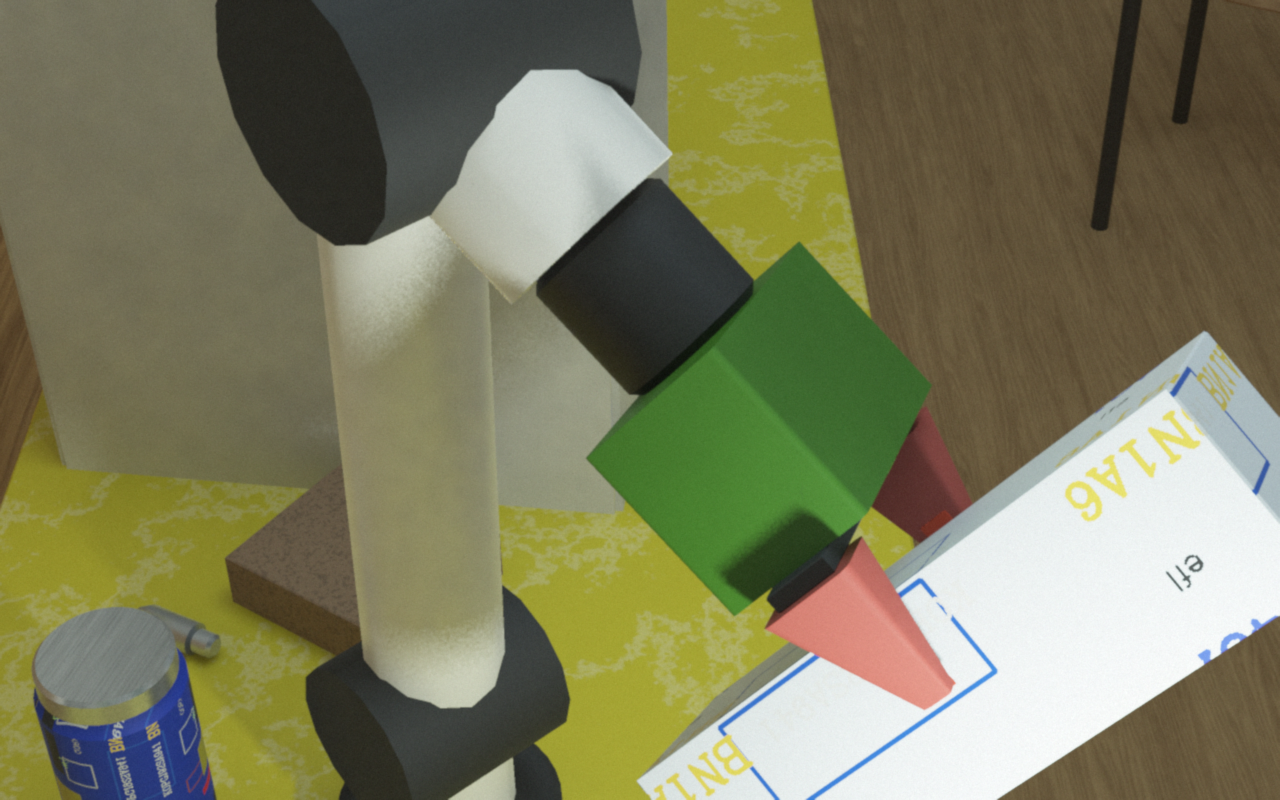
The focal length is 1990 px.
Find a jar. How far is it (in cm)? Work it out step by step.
Position in the image: (119, 710)
Endpoints: (41, 730), (193, 696)
Apparent size = sqrt((193 - 41)^2 + (730 - 696)^2) = 156 px
True size ≈ 6.9 cm
Depth = focal length * true size / apparent size = 1990 * 6.9 / 156 = 88.0 cm
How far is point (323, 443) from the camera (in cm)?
119.8
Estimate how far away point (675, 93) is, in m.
1.601
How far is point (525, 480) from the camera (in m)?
1.193
